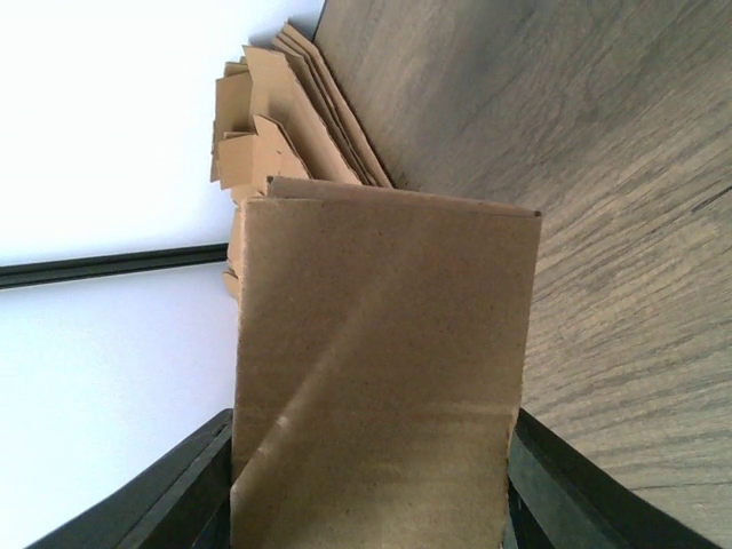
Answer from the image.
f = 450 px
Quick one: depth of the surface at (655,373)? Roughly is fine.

The camera is 24 cm from the surface at (655,373).

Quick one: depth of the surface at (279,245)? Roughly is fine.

The camera is 7 cm from the surface at (279,245).

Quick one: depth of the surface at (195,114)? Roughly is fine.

The camera is 61 cm from the surface at (195,114).

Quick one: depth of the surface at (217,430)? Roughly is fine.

The camera is 8 cm from the surface at (217,430).

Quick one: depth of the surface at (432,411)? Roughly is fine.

The camera is 8 cm from the surface at (432,411).

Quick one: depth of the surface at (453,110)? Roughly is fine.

The camera is 35 cm from the surface at (453,110).

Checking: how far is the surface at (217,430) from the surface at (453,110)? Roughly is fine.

Roughly 32 cm in a straight line.

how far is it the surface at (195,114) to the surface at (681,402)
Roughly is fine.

Roughly 61 cm in a straight line.

